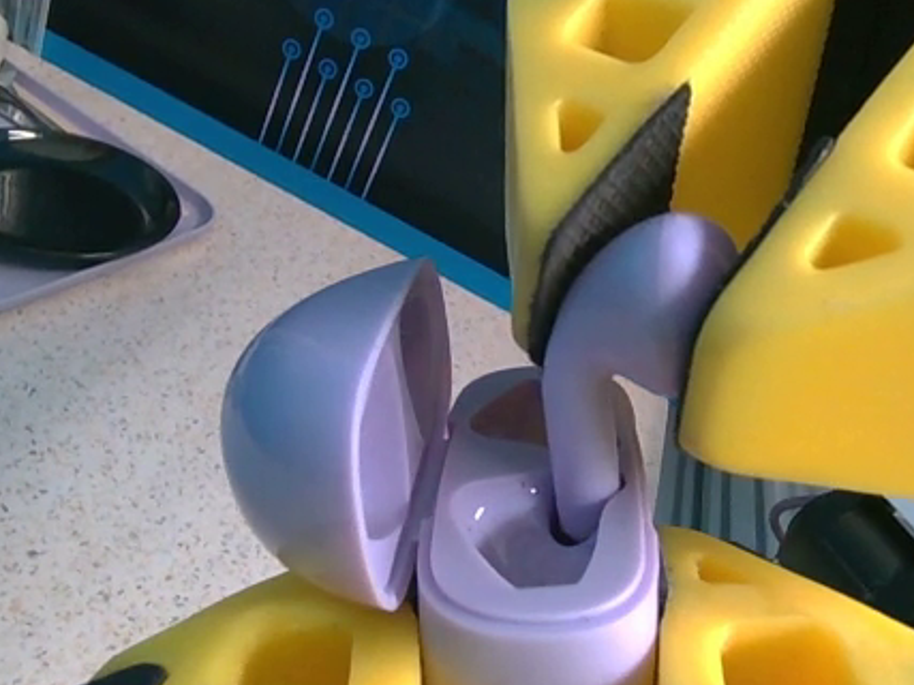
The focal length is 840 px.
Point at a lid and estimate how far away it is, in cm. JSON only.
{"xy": [339, 394], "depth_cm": 6.4}
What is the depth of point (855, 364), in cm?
6.2
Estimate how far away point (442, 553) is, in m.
0.068
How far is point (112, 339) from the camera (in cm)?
48.8
